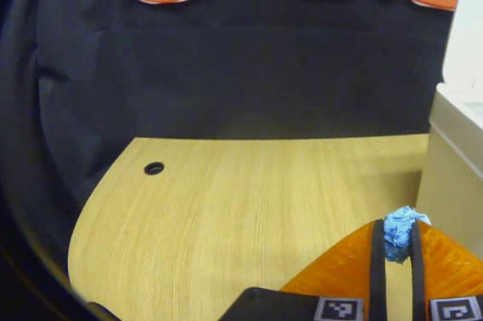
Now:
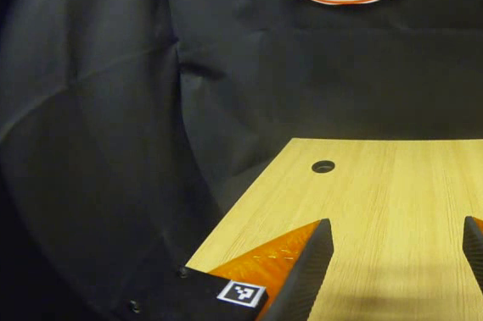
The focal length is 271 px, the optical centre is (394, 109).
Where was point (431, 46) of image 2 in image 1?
[241, 43]
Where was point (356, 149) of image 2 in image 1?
[188, 150]
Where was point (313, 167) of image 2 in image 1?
[146, 168]
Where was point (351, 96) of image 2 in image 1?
[173, 96]
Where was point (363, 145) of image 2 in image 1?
[196, 145]
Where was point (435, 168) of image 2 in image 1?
[253, 171]
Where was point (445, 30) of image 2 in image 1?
[254, 27]
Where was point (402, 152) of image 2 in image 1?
[226, 153]
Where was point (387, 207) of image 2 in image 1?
[201, 212]
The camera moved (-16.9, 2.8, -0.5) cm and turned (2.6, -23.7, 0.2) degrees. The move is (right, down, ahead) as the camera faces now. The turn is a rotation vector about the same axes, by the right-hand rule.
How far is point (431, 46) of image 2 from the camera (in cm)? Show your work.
Same point in image 1: (241, 43)
Lens distortion: too large to triangulate
Estimated depth ≈ 55.5 cm
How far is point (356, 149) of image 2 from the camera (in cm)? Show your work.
Same point in image 1: (188, 150)
Lens distortion: too large to triangulate
Estimated depth ≈ 69.7 cm
